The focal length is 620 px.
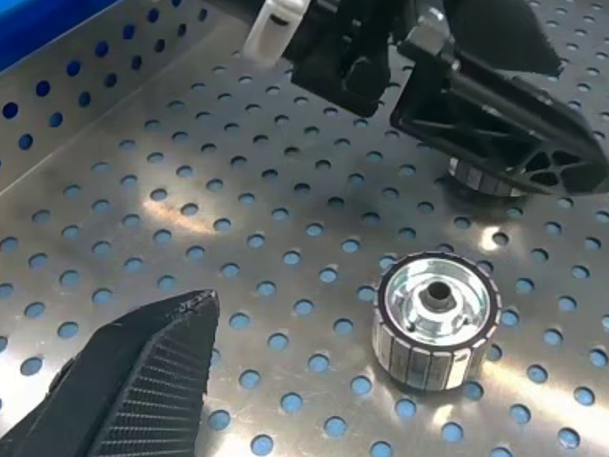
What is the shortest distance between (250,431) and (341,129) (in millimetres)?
146

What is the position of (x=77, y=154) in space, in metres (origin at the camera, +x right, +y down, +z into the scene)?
(-0.096, -0.031, 0.276)

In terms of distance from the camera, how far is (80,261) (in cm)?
23.7

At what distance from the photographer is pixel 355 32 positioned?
18.6 cm

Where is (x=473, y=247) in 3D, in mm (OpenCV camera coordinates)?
(65, 7, 235)

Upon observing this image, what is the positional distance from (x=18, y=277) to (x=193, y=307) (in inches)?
6.45

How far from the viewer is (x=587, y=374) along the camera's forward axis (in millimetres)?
199

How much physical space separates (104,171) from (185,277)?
6.9 centimetres

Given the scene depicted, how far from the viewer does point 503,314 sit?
21.7cm

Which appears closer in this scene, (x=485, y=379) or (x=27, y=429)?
(x=27, y=429)

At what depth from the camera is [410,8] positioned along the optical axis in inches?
6.78

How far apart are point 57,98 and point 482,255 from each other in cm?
18.3

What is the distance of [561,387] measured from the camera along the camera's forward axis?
196 millimetres

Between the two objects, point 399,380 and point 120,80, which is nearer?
point 399,380

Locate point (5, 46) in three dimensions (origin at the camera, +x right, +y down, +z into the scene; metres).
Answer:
(-0.110, -0.067, 0.241)

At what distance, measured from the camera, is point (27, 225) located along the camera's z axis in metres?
0.249

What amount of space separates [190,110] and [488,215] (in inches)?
5.66

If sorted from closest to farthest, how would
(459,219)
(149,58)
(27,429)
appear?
(27,429) < (459,219) < (149,58)

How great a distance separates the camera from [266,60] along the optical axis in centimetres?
19.2

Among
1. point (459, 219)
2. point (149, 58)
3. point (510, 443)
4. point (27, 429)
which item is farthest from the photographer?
point (149, 58)

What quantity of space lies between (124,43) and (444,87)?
0.530ft

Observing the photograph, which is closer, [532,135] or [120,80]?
[532,135]

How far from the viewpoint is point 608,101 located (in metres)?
0.291
